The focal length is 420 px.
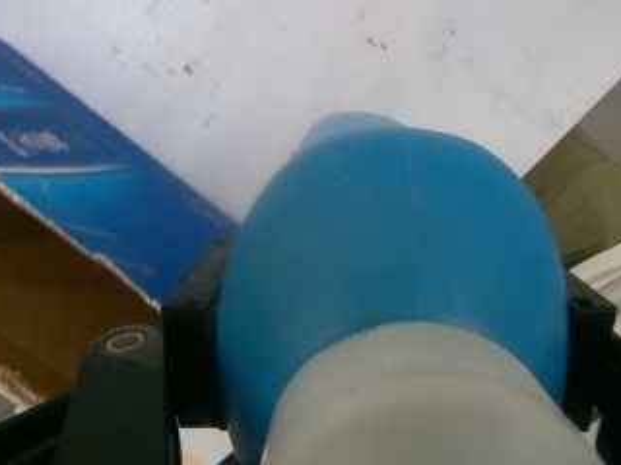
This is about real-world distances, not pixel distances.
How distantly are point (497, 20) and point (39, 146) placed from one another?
0.316 metres

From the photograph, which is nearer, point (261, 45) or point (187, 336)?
point (187, 336)

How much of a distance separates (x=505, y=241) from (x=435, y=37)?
0.289 m

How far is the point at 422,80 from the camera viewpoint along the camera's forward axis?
0.321 meters

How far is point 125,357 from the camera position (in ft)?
0.223

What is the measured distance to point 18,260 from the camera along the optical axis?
0.298m

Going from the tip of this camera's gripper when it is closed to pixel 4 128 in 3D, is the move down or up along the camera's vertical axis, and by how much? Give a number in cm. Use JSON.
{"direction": "up", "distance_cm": 6.4}

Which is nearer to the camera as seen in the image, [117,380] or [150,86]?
[117,380]

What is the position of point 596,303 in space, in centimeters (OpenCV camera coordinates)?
(5.4, 1.3, 7.7)

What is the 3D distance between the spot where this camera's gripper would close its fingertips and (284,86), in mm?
253

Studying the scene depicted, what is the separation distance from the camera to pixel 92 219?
22.3 cm

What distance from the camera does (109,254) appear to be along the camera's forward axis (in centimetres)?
20.9

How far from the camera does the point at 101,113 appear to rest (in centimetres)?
34.9

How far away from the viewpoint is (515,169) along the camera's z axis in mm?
331

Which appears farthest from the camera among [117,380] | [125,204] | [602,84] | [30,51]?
[30,51]

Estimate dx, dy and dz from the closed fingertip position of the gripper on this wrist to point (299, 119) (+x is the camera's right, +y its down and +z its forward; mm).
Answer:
(-22, -98, 224)

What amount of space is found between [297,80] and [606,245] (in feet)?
1.180

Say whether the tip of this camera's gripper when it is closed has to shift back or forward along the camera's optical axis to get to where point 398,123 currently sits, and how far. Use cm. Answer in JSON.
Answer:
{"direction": "forward", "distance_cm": 21.5}

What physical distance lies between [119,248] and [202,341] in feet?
0.531

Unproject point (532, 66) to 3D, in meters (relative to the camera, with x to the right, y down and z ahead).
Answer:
(0.167, -0.125, 0.309)

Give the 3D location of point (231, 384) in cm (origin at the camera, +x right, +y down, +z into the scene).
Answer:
(-1.4, 2.7, 7.4)

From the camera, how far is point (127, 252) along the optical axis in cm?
22.0

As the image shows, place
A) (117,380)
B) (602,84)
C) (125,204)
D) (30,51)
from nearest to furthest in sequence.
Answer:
(117,380)
(125,204)
(602,84)
(30,51)

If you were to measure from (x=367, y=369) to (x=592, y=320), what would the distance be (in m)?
0.049

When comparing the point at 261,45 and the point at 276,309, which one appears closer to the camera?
the point at 276,309

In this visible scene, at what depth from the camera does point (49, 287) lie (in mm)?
298
